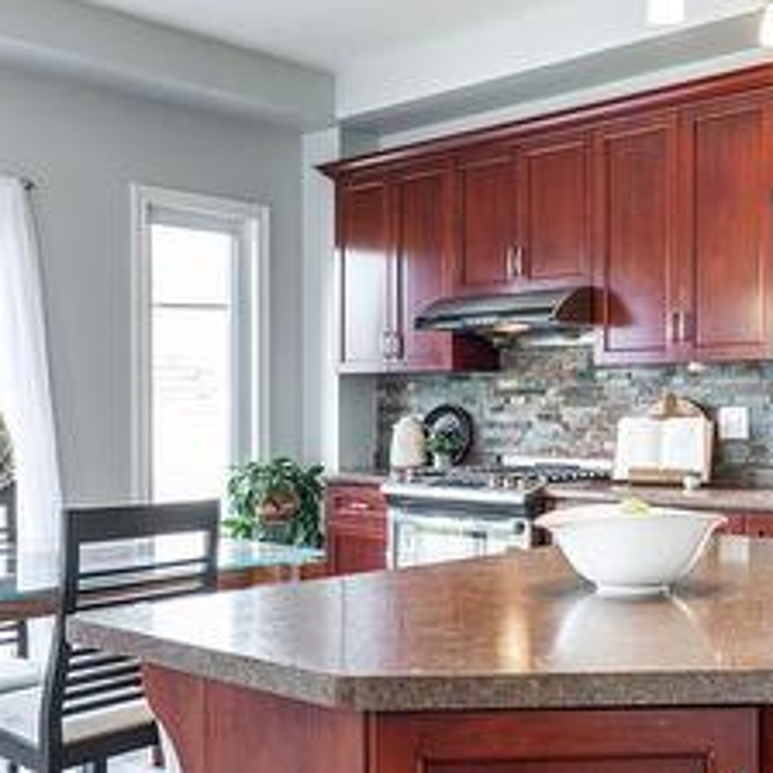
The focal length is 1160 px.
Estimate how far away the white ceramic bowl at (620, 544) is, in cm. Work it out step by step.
Endpoints: (544, 529), (723, 517)
Physical size ≈ 28.8 cm
Size in pixels = √((723 − 544)² + (529 − 517)²) = 179 px
Distance = focal length × physical size / size in pixels = 1160 × 28.8 / 179 = 186.6 cm
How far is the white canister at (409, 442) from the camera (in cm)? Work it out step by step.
Endpoints: (408, 413), (408, 471)
Physical size ≈ 27.2 cm
Size in pixels = 471 − 413 = 58 px
Distance = focal length × physical size / size in pixels = 1160 × 27.2 / 58 = 544.0 cm
